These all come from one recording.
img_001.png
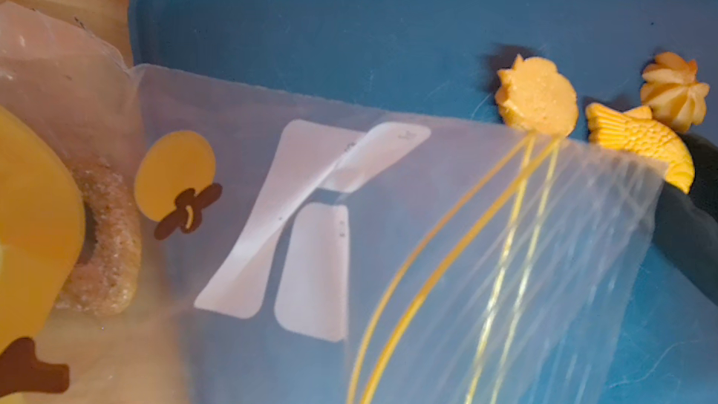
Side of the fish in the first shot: right.
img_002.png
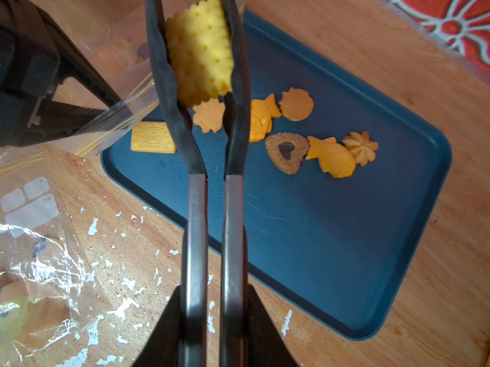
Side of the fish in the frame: right.
